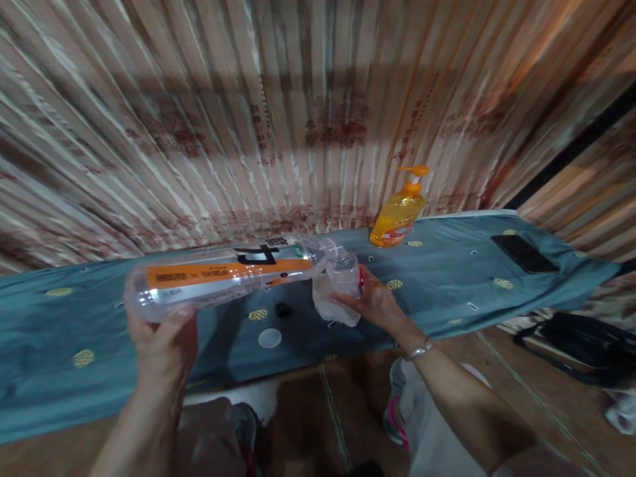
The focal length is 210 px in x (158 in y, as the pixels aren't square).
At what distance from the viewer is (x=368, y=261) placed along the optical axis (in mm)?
535

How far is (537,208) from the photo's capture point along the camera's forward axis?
0.91 meters

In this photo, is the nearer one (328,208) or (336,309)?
(336,309)

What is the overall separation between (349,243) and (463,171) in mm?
869

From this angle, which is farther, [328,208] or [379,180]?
[328,208]

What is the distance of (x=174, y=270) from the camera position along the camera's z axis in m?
0.21

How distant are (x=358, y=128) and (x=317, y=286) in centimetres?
73.8

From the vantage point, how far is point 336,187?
98.2cm

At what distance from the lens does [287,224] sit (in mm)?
1159

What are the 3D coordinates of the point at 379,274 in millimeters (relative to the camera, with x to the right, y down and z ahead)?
(148, 115, 502)

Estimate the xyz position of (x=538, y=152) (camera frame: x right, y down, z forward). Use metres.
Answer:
(0.880, -0.453, 0.850)

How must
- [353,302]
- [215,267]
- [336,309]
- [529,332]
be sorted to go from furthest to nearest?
[529,332]
[336,309]
[353,302]
[215,267]

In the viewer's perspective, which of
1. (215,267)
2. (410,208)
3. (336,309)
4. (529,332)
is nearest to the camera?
(215,267)

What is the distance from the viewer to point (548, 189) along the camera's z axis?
87.5 cm

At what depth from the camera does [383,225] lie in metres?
0.49

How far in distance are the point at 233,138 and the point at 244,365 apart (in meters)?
0.88

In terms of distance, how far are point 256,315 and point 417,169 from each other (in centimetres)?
48.2

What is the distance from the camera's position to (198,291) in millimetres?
207

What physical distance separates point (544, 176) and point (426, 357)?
30.63 inches

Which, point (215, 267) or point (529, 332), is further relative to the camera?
point (529, 332)

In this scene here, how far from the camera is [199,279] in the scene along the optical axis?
0.21 metres

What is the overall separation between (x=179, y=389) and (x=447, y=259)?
0.59 m

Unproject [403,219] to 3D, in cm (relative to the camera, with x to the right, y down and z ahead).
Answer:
(19.6, -5.8, 48.5)
